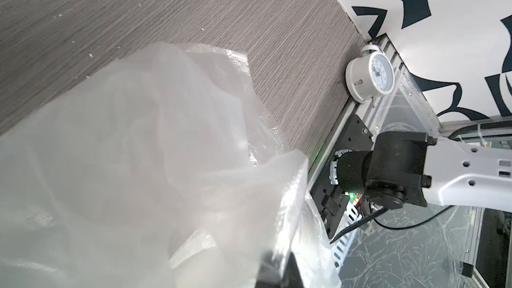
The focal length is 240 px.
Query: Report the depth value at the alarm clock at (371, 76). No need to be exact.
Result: roughly 413 mm
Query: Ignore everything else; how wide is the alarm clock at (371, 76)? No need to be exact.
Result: roughly 91 mm
